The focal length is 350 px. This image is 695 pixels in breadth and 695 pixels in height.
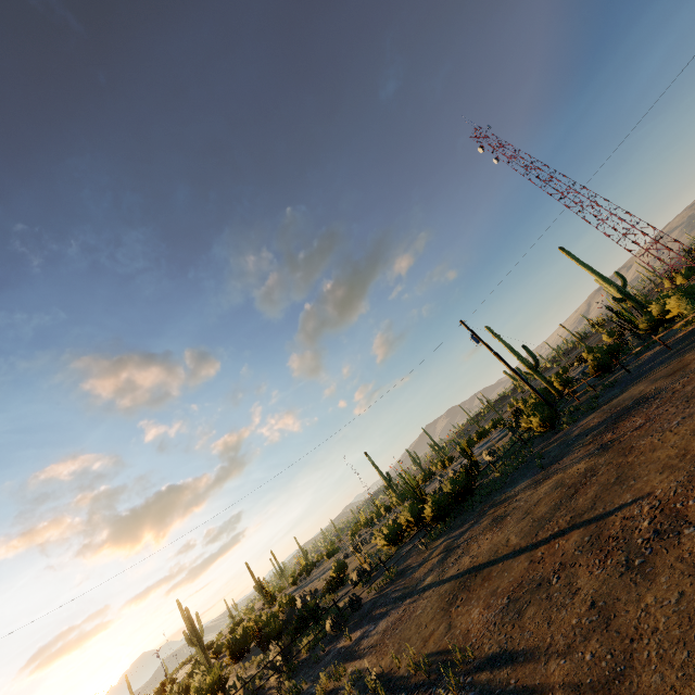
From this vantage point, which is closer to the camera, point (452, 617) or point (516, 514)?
point (452, 617)

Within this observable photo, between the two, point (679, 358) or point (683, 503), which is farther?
point (679, 358)

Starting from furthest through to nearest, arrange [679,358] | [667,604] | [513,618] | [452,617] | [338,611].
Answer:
1. [338,611]
2. [679,358]
3. [452,617]
4. [513,618]
5. [667,604]

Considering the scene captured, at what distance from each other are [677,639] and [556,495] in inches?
283

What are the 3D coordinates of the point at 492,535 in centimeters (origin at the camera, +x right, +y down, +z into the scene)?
(462, 600, 1107)

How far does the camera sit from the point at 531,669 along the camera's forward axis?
483 cm

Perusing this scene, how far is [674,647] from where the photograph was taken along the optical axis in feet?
11.7

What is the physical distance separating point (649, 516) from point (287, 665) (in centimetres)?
1517

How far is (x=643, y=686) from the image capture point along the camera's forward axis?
351cm

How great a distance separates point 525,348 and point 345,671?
29.0 metres

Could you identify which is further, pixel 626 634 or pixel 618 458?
pixel 618 458

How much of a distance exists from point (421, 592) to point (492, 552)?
9.81ft

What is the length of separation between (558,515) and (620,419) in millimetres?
5913

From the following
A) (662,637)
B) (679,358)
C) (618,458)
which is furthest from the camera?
(679,358)

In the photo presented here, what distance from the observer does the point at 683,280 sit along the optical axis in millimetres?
55812

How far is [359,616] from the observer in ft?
46.4

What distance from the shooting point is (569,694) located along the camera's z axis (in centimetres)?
404

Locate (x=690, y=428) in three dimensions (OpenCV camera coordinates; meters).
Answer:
(7.51, 1.77, 7.62)

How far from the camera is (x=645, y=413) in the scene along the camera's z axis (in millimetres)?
10945

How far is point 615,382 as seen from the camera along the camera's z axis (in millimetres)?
19172

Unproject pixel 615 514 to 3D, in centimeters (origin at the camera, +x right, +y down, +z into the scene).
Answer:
(522, 325, 678)

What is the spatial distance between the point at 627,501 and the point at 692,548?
101 inches

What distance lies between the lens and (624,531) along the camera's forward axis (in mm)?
6090
